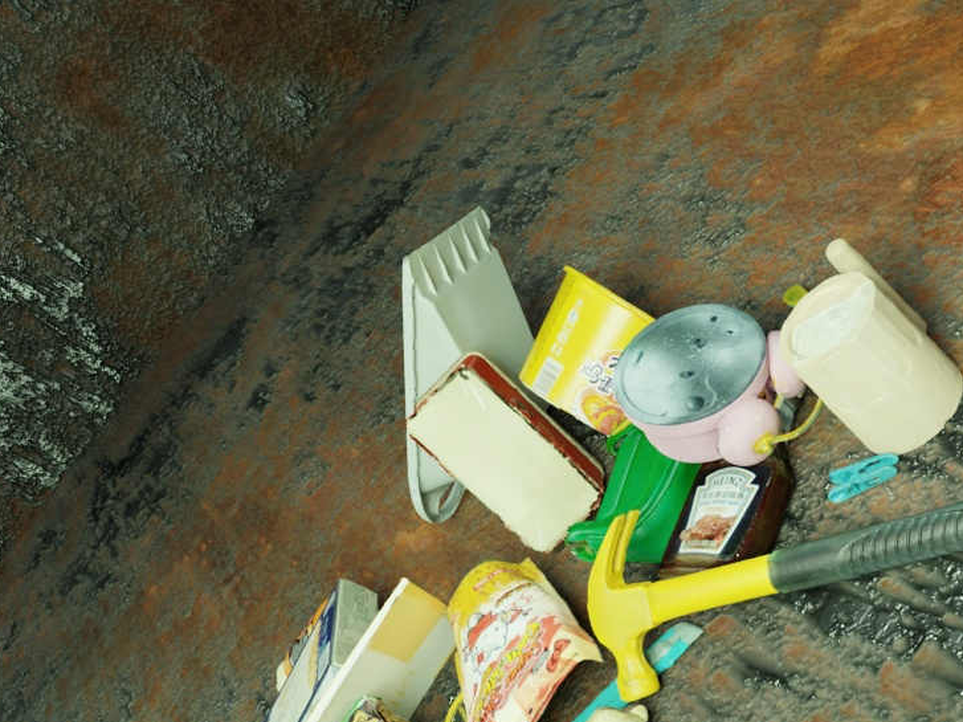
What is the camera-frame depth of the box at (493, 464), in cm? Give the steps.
Opposite edges: (434, 384), (582, 521)
True span across the view ~ 17.2 cm
Apparent span = sqrt((582 - 434)**2 + (521 - 384)**2) = 202 px
Focal length ~ 1220 px
Distance = focal length * true span / apparent span = 1220 * 17.2 / 202 = 103.9 cm
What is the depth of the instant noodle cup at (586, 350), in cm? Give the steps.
Opposite edges: (618, 296), (567, 413)
True span across the view ~ 11.4 cm
Apparent span = sqrt((618 - 567)**2 + (413 - 296)**2) = 128 px
Distance = focal length * true span / apparent span = 1220 * 11.4 / 128 = 108.7 cm
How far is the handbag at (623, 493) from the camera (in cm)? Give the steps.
Opposite edges: (641, 431), (584, 561)
True span across the view ~ 11.4 cm
Apparent span = sqrt((641 - 584)**2 + (561 - 431)**2) = 142 px
Distance = focal length * true span / apparent span = 1220 * 11.4 / 142 = 97.9 cm
